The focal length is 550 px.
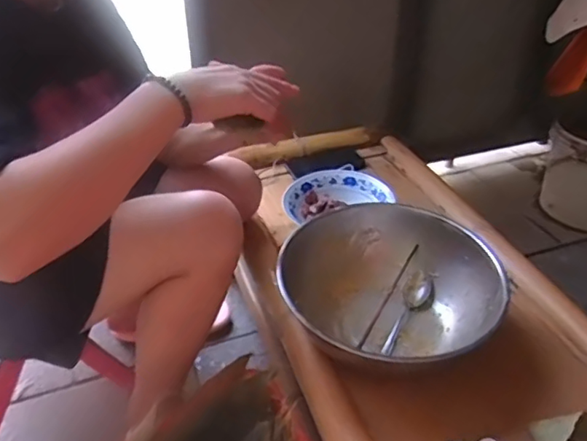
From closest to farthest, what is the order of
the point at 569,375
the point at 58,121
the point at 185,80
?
1. the point at 185,80
2. the point at 58,121
3. the point at 569,375

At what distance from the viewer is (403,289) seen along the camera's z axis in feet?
2.92

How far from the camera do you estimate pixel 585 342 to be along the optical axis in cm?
80.3

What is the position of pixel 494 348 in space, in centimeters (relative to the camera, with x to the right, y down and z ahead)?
(30.1, 19.0, 83.0)

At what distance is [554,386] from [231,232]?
0.50 meters

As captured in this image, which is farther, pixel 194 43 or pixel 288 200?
pixel 194 43

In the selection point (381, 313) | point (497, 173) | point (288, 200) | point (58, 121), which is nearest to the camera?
point (58, 121)

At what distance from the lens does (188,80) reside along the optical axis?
561 millimetres

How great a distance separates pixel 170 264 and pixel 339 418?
0.30m

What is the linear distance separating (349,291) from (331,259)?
5.9cm

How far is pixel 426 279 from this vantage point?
0.88 meters

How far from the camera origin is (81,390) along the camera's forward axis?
107.4cm

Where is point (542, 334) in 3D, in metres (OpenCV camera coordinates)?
(0.373, 0.170, 0.830)

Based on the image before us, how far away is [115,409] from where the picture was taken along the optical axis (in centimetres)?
104.7

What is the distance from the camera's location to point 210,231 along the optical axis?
2.512ft

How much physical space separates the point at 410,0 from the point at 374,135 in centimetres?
63.6

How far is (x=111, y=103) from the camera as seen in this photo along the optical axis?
2.585 feet

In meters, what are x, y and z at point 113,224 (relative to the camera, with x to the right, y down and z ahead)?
(-0.240, 0.005, 0.735)

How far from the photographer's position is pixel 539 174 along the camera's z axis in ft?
5.67

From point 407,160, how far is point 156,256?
0.66 m

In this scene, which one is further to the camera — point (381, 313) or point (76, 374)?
point (76, 374)

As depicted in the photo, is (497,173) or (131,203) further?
(497,173)

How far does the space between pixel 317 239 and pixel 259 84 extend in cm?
32.5
